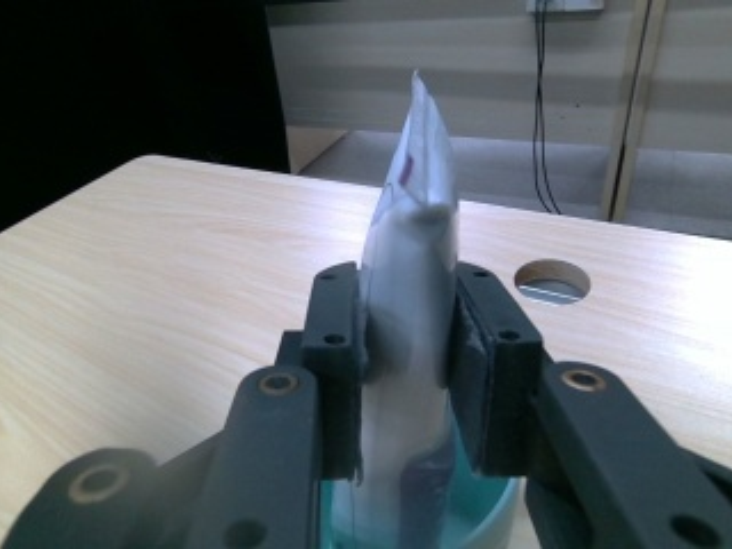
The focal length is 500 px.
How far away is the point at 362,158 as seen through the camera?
2.150m

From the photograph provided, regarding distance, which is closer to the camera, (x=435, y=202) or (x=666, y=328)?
(x=435, y=202)

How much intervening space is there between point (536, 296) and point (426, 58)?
51.32 inches

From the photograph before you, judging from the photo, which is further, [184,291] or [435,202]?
[184,291]

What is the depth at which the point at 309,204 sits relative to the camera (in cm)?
48.7

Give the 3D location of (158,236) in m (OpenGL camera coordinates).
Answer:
(-0.202, 0.037, -0.480)

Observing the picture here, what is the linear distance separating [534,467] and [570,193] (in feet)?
5.445

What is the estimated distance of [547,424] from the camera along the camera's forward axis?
0.069 m

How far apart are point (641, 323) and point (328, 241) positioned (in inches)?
9.57

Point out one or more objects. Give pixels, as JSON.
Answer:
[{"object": "cup", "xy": [467, 515]}]

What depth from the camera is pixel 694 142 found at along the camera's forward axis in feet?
4.290

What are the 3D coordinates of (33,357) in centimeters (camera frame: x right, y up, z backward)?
(-24.7, -6.2, -36.1)

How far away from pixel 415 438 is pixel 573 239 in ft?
1.090

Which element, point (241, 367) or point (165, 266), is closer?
point (241, 367)

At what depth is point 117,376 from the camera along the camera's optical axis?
0.332 metres

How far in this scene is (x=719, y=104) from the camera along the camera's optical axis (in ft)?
4.027

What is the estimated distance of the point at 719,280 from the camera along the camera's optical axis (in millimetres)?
329

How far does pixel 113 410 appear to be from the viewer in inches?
12.17
